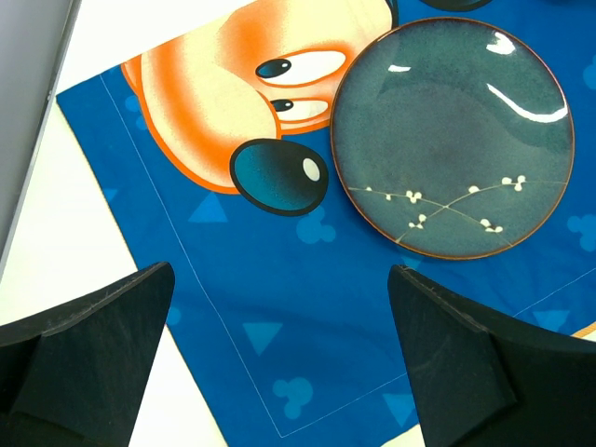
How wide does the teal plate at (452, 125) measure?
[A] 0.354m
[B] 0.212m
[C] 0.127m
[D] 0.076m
B
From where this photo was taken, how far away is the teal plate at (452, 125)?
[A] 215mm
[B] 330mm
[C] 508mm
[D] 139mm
B
